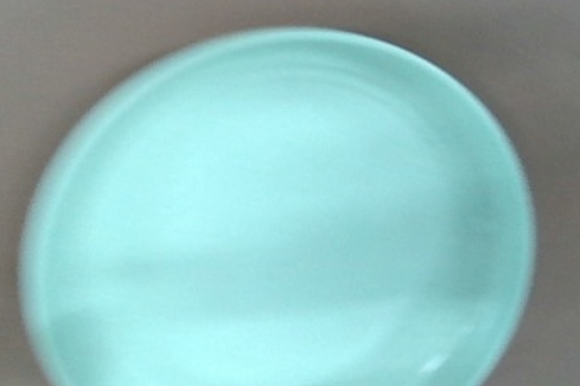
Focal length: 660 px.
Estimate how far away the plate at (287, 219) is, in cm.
25.7
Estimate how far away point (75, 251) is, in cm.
24.7
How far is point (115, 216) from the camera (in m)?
0.249
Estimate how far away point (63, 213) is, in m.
0.235
